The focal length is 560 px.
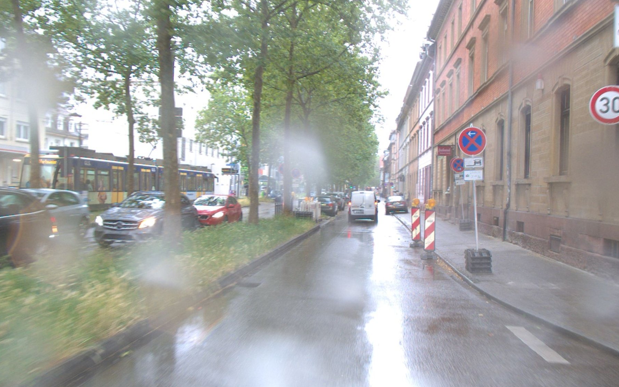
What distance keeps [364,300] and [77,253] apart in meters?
4.70

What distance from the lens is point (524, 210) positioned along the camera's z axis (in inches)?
628

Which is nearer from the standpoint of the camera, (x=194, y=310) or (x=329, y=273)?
(x=194, y=310)

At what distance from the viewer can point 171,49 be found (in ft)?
35.8

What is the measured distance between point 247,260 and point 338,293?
11.4 feet

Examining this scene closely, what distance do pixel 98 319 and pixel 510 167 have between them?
14.3 metres

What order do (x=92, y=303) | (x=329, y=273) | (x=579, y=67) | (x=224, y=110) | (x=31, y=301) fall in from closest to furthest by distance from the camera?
1. (x=31, y=301)
2. (x=92, y=303)
3. (x=579, y=67)
4. (x=329, y=273)
5. (x=224, y=110)

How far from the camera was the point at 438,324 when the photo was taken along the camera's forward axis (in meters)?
14.6

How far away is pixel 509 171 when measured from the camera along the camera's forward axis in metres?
17.6

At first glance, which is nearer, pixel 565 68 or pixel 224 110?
pixel 565 68

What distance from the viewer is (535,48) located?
9.12 meters

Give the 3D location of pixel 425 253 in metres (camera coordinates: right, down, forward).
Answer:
(3.12, 1.54, 14.99)

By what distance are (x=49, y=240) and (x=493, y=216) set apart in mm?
14609

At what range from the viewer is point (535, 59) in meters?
9.17

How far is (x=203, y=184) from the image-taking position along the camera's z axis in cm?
5059

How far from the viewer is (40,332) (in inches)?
188

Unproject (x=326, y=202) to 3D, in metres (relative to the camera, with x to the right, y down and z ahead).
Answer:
(1.19, 0.58, 38.87)

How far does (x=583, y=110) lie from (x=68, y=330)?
26.7 feet

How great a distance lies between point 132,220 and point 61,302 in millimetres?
9119

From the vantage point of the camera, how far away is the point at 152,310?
6.55 m

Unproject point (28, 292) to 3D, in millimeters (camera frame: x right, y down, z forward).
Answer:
(-3347, 1120, 6606)

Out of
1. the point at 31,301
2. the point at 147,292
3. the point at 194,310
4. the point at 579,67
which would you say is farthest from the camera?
the point at 579,67
